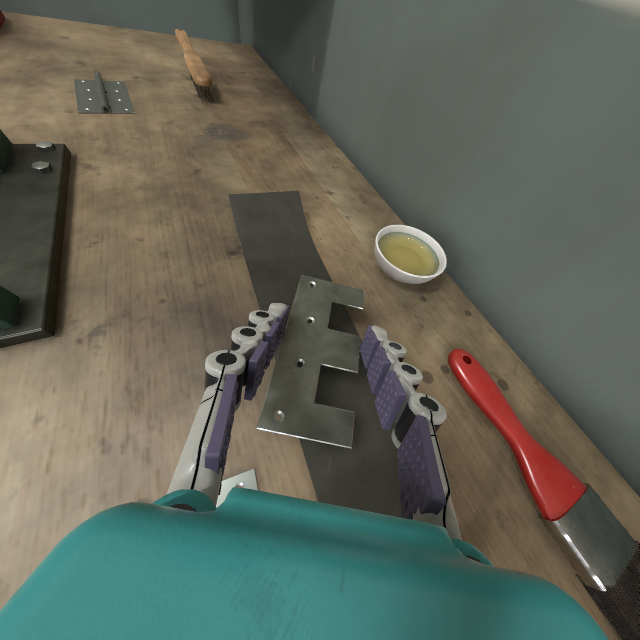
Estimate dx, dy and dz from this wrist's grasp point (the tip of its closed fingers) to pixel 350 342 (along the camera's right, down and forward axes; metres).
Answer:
(0.020, 0.004, 0.023)

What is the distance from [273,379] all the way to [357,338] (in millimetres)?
70

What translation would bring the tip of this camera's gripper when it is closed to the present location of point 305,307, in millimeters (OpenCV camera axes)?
(-15, -23, 32)

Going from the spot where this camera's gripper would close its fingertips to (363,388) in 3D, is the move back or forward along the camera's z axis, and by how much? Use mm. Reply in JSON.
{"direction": "forward", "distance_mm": 46}

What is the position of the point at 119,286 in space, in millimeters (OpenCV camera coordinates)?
(-183, -31, 207)

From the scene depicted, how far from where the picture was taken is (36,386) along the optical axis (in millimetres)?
158

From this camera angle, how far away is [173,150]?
32.9cm

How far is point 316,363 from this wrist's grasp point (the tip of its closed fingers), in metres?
0.020

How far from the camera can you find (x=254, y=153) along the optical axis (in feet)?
1.189

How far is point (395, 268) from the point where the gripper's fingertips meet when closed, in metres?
0.134

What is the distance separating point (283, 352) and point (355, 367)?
0.172 feet

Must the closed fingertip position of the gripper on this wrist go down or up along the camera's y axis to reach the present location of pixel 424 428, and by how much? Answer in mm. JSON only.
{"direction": "down", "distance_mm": 26}

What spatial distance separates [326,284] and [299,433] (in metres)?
0.118

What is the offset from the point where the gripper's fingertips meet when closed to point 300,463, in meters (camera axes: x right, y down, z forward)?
(-0.017, 0.089, 0.012)

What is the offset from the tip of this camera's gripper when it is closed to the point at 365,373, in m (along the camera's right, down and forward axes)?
(0.037, 0.034, 0.053)

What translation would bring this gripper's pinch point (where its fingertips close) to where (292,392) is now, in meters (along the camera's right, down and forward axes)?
(-0.021, 0.033, -0.004)

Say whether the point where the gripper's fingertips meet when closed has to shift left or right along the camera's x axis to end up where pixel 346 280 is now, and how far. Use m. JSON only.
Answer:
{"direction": "right", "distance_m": 0.027}

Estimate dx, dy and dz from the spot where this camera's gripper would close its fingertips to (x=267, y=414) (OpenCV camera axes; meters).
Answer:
(-0.035, 0.044, -0.013)

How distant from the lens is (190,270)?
0.749 feet

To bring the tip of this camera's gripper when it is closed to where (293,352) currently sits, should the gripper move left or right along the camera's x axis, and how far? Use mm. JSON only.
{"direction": "left", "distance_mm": 22}
